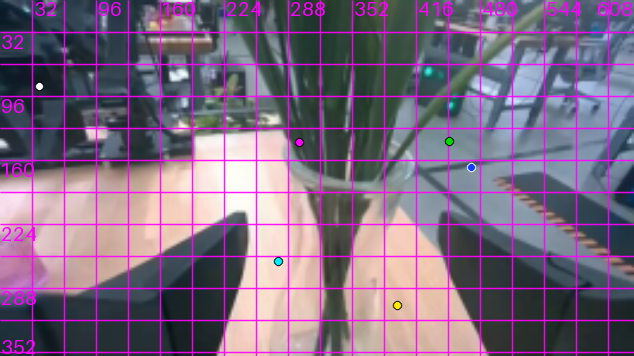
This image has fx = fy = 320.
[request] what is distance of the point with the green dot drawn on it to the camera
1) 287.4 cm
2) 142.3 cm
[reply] 1
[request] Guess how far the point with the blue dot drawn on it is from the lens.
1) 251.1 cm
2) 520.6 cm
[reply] 1
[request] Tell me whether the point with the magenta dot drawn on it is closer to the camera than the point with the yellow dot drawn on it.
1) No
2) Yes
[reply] 2
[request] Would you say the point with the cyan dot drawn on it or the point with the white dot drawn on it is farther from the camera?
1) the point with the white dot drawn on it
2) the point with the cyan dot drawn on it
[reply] 1
